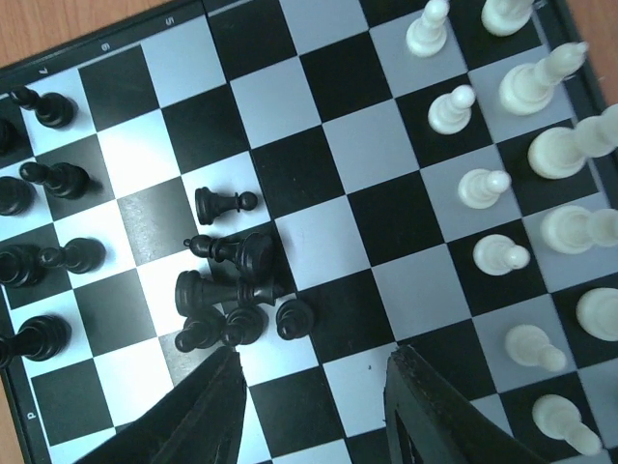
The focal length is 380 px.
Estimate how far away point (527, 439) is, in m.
0.147
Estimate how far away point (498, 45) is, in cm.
15.2
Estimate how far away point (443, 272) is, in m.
0.151
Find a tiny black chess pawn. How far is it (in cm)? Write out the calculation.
Position in the image: (54, 110)
Endpoints: (36, 117), (48, 93)
Apparent size = sqrt((48 - 36)^2 + (117 - 93)^2) = 27 px
Real size ≈ 1.2 cm
Depth = focal length * real size / apparent size = 380 * 1.2 / 27 = 16.9 cm
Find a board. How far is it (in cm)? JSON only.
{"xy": [293, 101], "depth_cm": 15.9}
